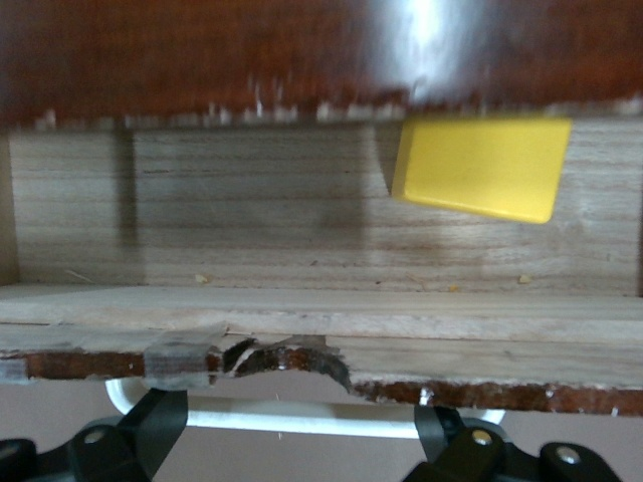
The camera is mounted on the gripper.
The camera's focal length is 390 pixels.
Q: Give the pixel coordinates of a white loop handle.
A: (x=301, y=417)
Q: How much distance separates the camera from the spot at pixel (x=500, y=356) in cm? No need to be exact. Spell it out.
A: Eleven centimetres
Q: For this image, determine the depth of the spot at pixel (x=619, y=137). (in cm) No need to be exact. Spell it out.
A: Seventeen centimetres
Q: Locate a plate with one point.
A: Not in frame
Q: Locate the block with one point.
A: (x=482, y=169)
